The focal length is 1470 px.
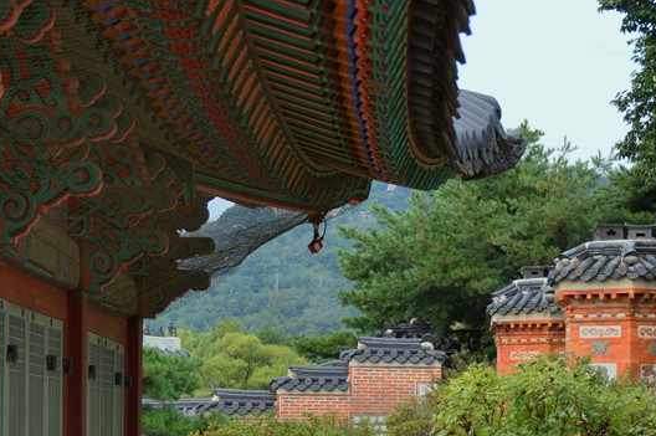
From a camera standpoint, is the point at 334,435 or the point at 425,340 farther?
the point at 425,340

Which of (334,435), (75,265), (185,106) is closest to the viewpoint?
(185,106)

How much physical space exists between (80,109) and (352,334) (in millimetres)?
39024

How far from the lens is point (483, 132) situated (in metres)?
7.97

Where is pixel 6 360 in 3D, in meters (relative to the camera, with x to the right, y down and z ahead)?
(-1.56, 0.70, 7.16)

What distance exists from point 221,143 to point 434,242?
34.1 metres

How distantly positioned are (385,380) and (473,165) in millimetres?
27701

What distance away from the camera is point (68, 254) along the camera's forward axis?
27.4 ft

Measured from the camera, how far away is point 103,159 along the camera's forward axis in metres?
7.18

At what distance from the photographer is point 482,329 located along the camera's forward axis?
4141 cm

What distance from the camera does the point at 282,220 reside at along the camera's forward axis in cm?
1105

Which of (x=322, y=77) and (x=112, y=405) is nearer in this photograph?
(x=322, y=77)

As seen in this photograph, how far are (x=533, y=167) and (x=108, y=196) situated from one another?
35.6 meters

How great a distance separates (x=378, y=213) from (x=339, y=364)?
364 inches

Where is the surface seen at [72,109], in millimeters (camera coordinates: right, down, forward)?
(-1013, -429, 5837)

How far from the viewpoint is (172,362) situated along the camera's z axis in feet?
83.0

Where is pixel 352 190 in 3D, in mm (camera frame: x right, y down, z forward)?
(162, -183, 9820)

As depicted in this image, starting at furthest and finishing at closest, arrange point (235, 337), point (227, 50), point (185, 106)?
1. point (235, 337)
2. point (185, 106)
3. point (227, 50)

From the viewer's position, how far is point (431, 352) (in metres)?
35.4

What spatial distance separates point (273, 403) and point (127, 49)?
32053mm

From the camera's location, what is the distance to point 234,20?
17.4 ft

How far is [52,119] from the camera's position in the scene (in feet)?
19.2

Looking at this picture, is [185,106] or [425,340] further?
[425,340]
